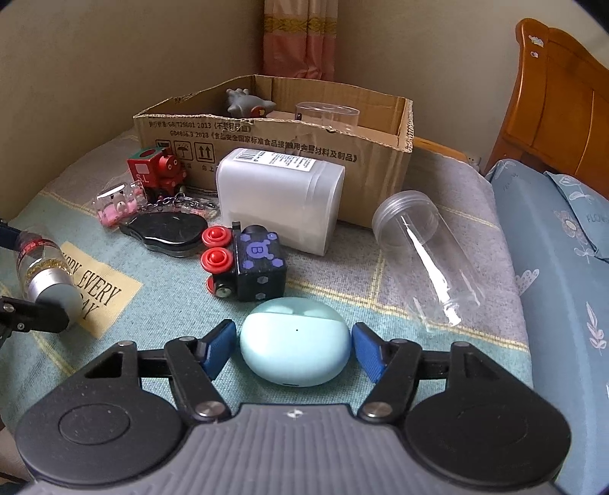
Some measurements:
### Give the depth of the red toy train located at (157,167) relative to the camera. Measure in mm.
Maybe 219 millimeters.

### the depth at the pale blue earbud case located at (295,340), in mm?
It's about 127 millimeters away.

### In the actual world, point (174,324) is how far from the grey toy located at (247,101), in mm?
Somewhere around 278 millimeters.

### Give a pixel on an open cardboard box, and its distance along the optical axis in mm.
(274,141), 197 millimeters

